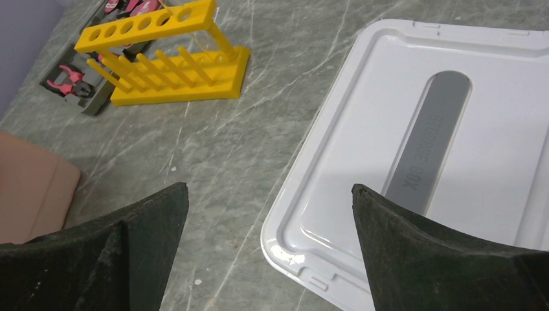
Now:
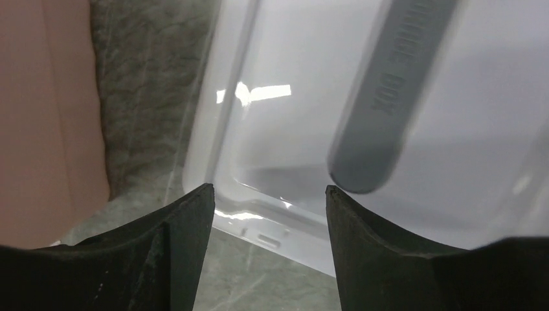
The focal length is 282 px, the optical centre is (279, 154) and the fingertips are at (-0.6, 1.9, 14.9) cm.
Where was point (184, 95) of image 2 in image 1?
[276, 174]
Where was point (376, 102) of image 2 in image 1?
[406, 182]
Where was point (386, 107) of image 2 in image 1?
[412, 185]
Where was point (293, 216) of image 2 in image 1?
[343, 267]
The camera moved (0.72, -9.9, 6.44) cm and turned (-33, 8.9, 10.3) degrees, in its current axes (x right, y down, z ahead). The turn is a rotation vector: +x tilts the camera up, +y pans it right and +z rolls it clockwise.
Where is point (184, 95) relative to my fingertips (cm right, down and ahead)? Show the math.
Match in image 1: (276, 174)
Lens distortion: small
Without the rotation = (276, 174) rotated by (33, -8.9, -10.3) degrees = (215, 2)
Parallax in y = 2 − 95 = -93 px
Pixels from centre = 2 − 154 = -152 px
Depth = (focal length × move down − pixels from centre × move ahead) / parallax = (282 × (-9.9) − (-152) × 6.44) / (-93) = (-2791.8 − (-978.88)) / (-93) = -1812.92 / (-93) = 19.5 cm
Right of the camera = (x − centre x) × depth / focal length = (184 − 279) × 19.5 / 282 = -6.6 cm
Down from the camera = (y − centre y) × depth / focal length = (95 − 154) × 19.5 / 282 = -4.1 cm
From the fingertips = (right, down, depth) − fingertips = (-6.6, -4.1, 19.5) − (-0.6, 1.9, 14.9) = (-6.0, -6.0, 4.6) cm
Between the fingers? no
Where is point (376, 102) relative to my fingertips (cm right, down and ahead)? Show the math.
Match in image 1: (406, 182)
Lens distortion: small
Without the rotation = (406, 182) rotated by (33, -8.9, -10.3) degrees = (357, -10)
Parallax in y = -10 − 102 = -112 px
Pixels from centre = -10 − 154 = -164 px
Depth = (focal length × move down − pixels from centre × move ahead) / parallax = (282 × (-9.9) − (-164) × 6.44) / (-112) = (-2791.8 − (-1056.16)) / (-112) = -1735.64 / (-112) = 15.5 cm
Right of the camera = (x − centre x) × depth / focal length = (376 − 279) × 15.5 / 282 = 5.3 cm
Down from the camera = (y − centre y) × depth / focal length = (102 − 154) × 15.5 / 282 = -2.9 cm
From the fingertips = (right, down, depth) − fingertips = (5.3, -2.9, 15.5) − (-0.6, 1.9, 14.9) = (5.9, -4.8, 0.6) cm
Between the fingers? no
